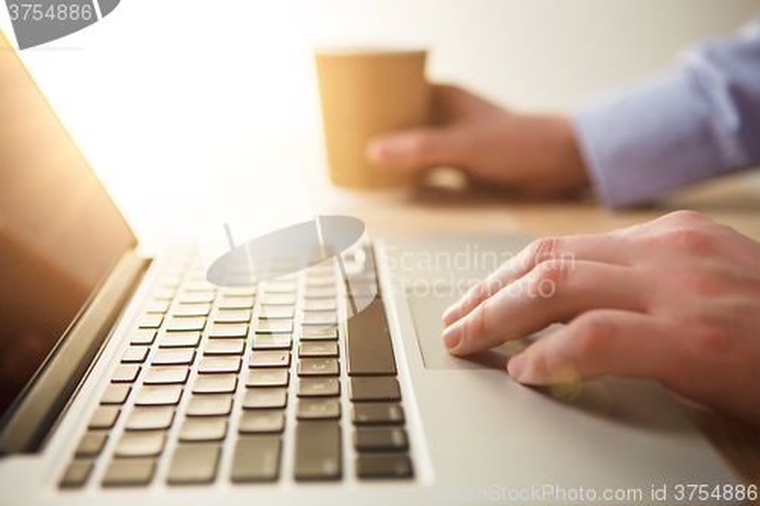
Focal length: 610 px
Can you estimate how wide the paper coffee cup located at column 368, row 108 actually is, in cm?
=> I'd estimate 7.6 centimeters.
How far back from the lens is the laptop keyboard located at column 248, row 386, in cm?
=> It's 22.5 centimeters away.
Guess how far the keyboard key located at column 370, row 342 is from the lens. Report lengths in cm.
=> Depth: 25.7 centimeters.
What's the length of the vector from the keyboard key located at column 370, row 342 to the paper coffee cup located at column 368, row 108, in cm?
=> Close to 22.2 centimeters.
